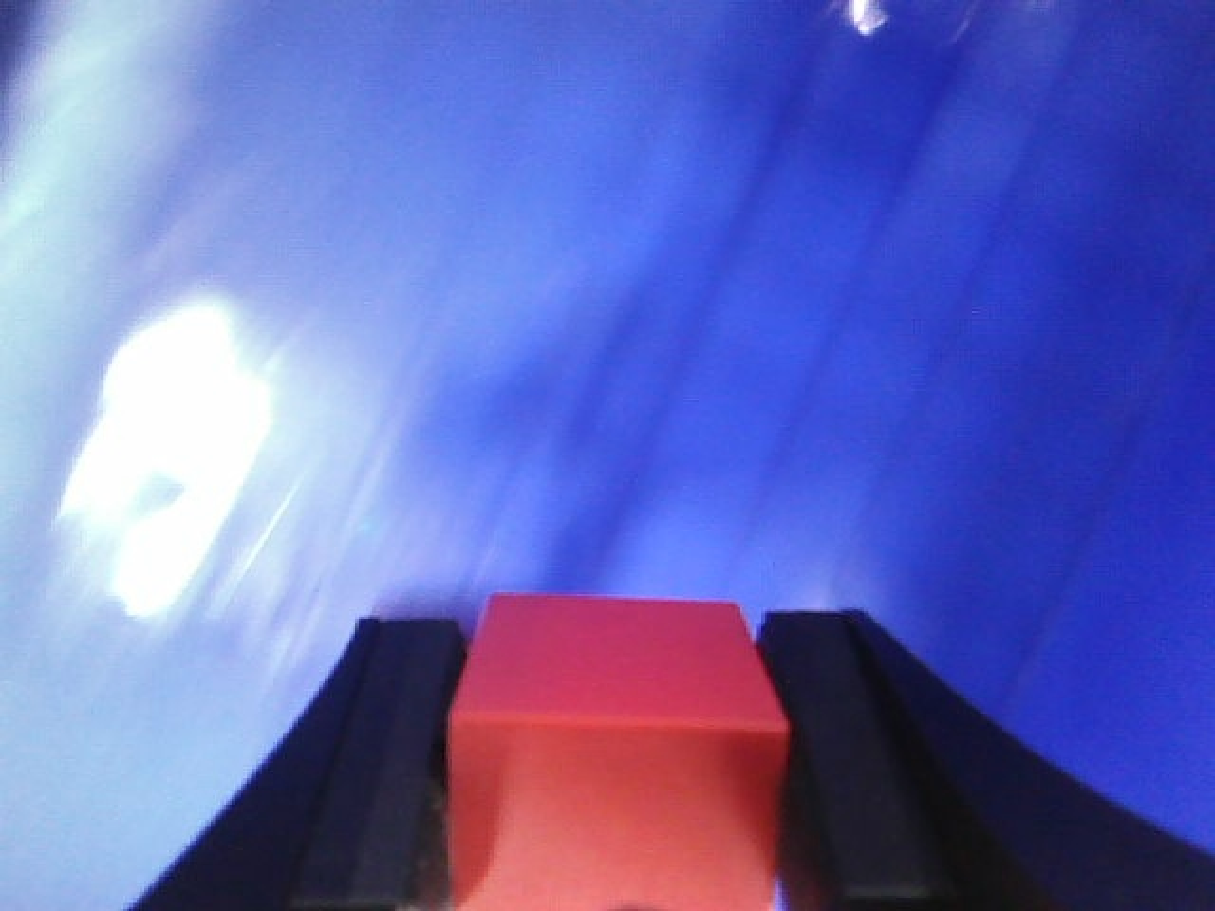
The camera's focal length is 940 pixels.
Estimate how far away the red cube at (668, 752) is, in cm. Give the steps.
True size ~ 3.2 cm
Edge pixels: (448, 752), (788, 752)
Apparent size = 788 - 448 = 340 px
Distance = focal length * true size / apparent size = 940 * 3.2 / 340 = 8.8 cm
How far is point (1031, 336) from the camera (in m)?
0.265
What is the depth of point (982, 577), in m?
0.271
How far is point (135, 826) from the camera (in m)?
0.242
